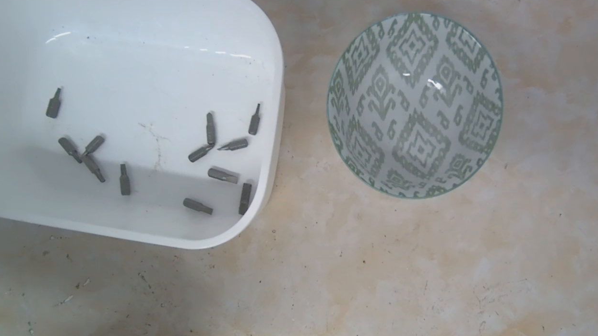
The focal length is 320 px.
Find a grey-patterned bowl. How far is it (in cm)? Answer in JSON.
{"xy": [413, 104], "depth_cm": 26.4}
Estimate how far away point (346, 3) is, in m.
0.277
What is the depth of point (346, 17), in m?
0.277
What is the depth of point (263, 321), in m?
0.274
